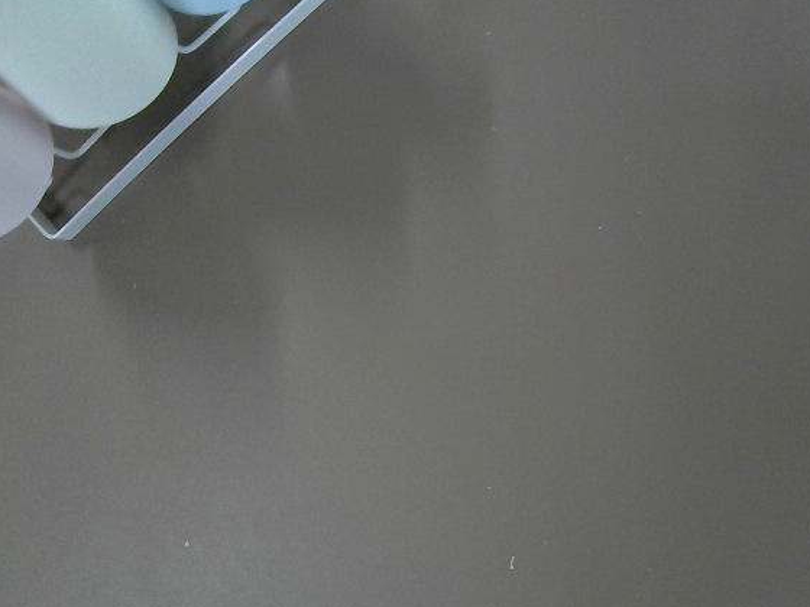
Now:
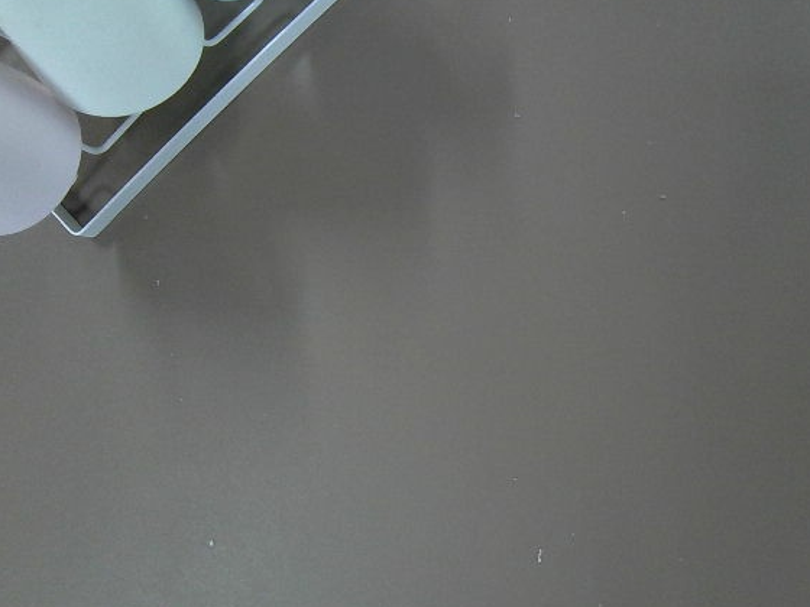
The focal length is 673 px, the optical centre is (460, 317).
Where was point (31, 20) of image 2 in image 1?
[0, 36]
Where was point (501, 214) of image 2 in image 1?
[475, 225]
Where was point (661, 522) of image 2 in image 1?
[627, 528]
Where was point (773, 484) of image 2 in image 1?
[735, 494]
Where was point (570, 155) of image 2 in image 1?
[544, 167]
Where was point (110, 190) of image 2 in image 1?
[87, 193]
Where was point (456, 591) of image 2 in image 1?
[426, 593]
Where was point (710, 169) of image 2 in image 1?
[682, 184]
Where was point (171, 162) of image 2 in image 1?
[148, 167]
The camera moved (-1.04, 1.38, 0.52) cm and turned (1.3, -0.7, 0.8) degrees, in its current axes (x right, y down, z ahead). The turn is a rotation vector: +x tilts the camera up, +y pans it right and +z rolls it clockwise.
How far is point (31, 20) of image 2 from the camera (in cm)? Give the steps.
Match in image 1: (0, 36)
Lens distortion: small
Without the rotation = (0, 36) rotated by (-1.3, 0.7, -0.8) degrees = (12, 62)
Parallax in y = 62 - 20 = 42 px
Pixels from centre = 62 - 317 = -255 px
Depth = (focal length · move down - pixels from centre · move ahead) / parallax = (673 · 1.38 - (-255) · 0.52) / 42 = (928.74 - (-132.6)) / 42 = 1061.34 / 42 = 25.3 cm
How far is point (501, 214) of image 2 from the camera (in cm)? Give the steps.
Match in image 1: (475, 225)
Lens distortion: small
Without the rotation = (475, 225) rotated by (-1.3, 0.7, -0.8) degrees = (482, 240)
Parallax in y = 240 - 214 = 26 px
Pixels from centre = 240 - 317 = -77 px
Depth = (focal length · move down - pixels from centre · move ahead) / parallax = (673 · 1.38 - (-77) · 0.52) / 26 = (928.74 - (-40.04)) / 26 = 968.78 / 26 = 37.3 cm
